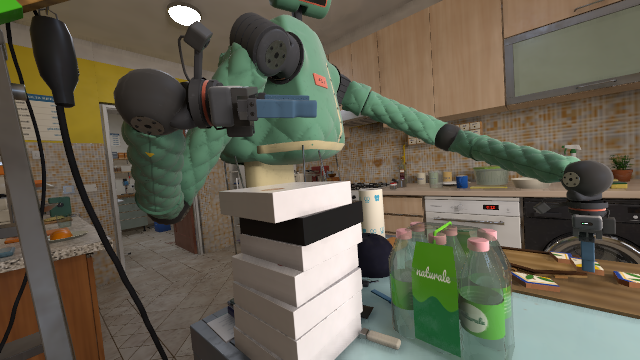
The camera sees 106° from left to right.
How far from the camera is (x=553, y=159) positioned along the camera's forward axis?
2.126 feet

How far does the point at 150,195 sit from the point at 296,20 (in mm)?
683

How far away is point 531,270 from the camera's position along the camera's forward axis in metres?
0.677

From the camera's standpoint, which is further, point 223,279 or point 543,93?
point 223,279

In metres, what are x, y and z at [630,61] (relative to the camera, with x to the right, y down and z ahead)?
(1.833, -0.699, 1.447)

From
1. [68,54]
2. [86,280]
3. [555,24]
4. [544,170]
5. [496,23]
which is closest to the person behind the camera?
[68,54]

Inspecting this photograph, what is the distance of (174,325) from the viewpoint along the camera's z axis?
6.320 ft

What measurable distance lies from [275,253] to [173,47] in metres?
3.589

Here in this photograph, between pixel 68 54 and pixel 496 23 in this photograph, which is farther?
pixel 496 23

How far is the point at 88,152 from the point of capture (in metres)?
2.734

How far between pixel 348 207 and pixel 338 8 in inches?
108.12

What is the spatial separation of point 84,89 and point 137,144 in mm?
3468

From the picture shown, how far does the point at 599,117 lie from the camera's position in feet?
5.733

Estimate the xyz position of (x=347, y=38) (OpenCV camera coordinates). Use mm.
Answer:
(340, -1750, 3031)

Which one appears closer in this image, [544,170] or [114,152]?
[544,170]

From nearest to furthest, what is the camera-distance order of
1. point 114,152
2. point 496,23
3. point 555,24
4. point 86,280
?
point 86,280 < point 555,24 < point 496,23 < point 114,152

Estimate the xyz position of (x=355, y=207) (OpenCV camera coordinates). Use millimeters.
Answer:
(73, 57, 507)

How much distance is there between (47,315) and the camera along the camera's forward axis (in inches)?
12.90

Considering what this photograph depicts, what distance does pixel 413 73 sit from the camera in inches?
87.88

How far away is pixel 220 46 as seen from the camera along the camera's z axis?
10.156ft

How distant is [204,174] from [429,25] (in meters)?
2.306

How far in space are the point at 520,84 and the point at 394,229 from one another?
4.700ft

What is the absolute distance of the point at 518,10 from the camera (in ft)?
5.722
